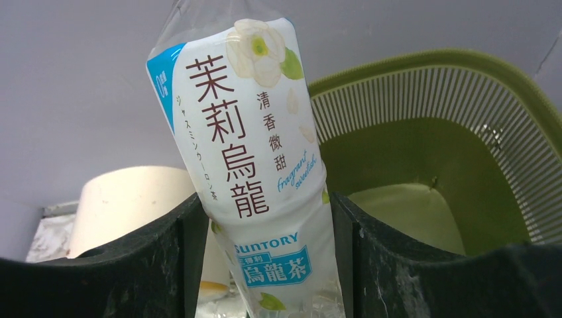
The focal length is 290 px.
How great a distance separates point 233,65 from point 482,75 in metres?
0.27

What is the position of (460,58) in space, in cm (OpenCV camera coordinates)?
(17.0, -9.8, 27.2)

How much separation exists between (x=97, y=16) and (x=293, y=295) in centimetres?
34.7

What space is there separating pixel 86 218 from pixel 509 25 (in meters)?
0.59

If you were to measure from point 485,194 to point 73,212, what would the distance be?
938 mm

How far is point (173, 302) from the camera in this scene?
95mm

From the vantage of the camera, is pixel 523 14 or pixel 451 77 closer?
pixel 451 77

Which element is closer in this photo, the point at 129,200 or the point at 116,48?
the point at 116,48

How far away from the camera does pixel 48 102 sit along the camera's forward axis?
16.74 inches

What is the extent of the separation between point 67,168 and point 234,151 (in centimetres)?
68.2

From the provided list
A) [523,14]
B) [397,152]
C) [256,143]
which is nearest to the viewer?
[256,143]

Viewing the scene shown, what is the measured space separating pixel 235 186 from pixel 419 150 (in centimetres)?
37.7

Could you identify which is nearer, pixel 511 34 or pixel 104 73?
pixel 511 34

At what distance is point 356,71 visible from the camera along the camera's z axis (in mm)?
304

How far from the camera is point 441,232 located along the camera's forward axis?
1.542ft

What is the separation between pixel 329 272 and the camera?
14.0 centimetres

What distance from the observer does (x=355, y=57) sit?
369mm

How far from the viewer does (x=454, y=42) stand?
34.6 cm

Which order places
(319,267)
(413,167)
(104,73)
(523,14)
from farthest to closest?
1. (413,167)
2. (104,73)
3. (523,14)
4. (319,267)

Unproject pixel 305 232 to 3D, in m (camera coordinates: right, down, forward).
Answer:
(0.010, 0.031, 0.126)

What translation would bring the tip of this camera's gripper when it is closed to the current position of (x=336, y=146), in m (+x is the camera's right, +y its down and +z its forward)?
(0.082, -0.038, 0.257)

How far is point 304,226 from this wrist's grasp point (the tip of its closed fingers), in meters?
0.03

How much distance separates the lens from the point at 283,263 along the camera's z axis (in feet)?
0.42

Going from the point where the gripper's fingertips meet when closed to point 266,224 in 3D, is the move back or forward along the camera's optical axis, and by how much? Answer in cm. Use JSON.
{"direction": "back", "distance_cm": 2.9}

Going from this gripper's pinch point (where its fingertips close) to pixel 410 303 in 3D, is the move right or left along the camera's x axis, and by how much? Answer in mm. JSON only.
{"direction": "right", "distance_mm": 33}

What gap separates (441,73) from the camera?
29.5cm

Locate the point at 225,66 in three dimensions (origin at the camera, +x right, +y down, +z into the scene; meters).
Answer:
(-0.020, -0.032, 0.098)
